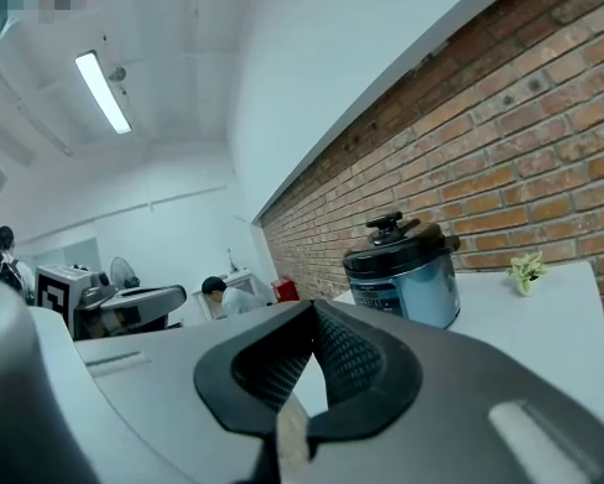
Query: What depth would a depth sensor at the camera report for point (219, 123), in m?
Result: Roughly 2.632m from the viewpoint.
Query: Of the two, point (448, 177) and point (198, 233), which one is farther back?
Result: Point (198, 233).
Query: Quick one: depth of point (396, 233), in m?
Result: It's 0.391m away.
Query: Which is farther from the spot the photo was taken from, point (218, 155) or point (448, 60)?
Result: Point (218, 155) is farther.
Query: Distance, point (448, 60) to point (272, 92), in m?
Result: Looks like 1.044m.
